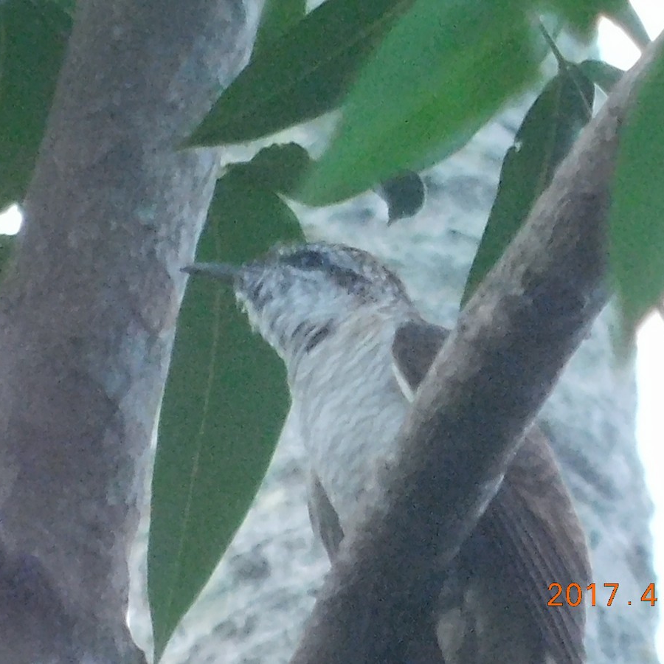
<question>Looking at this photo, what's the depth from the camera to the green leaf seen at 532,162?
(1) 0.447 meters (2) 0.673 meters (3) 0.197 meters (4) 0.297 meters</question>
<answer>1</answer>
